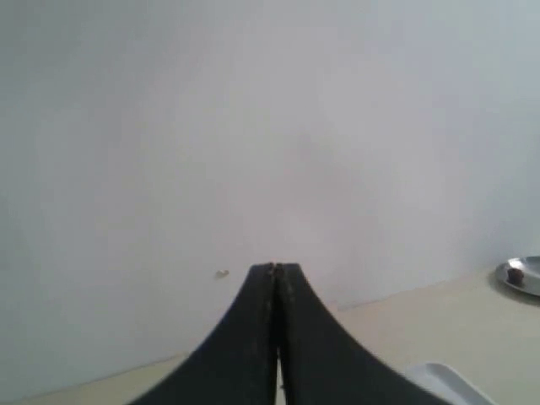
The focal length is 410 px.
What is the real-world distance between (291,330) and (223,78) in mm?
593

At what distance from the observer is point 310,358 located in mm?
71

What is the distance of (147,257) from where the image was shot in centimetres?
65.0

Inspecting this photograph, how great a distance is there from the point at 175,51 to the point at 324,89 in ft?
0.82

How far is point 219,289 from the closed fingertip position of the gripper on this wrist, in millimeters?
606

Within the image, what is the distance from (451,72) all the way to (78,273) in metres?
0.72

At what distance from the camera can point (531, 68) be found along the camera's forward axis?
2.744 ft

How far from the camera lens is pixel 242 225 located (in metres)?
0.70

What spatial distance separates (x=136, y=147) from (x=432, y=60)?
1.764 ft

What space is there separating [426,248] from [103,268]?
60.1 centimetres

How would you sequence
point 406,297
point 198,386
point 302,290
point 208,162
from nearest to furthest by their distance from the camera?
point 198,386 → point 302,290 → point 208,162 → point 406,297

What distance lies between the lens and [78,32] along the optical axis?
22.19 inches

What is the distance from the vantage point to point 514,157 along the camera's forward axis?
872 millimetres

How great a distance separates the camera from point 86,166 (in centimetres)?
59.9

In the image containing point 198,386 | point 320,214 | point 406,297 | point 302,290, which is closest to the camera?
point 198,386

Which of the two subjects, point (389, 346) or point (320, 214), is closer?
point (389, 346)

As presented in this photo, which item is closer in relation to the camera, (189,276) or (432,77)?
(189,276)

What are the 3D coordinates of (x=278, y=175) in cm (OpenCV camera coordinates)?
(1.6, -1.4, 70.0)

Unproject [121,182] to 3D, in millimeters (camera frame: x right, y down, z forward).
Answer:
(-218, -1, 619)

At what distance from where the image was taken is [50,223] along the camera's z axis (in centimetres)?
59.7

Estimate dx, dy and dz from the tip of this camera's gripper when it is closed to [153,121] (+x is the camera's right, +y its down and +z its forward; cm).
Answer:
(-17.3, -12.4, 49.7)

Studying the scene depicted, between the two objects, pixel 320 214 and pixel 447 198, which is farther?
pixel 447 198

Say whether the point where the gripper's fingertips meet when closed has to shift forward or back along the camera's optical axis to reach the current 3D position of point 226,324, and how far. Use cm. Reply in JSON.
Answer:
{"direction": "back", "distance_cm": 3.5}

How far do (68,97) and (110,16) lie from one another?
0.12 metres

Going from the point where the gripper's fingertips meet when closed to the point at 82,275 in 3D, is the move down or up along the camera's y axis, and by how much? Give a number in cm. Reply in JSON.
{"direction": "down", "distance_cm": 10.5}

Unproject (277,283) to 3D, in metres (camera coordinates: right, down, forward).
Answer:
(0.002, 0.024, 0.102)

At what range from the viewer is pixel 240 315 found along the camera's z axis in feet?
0.28
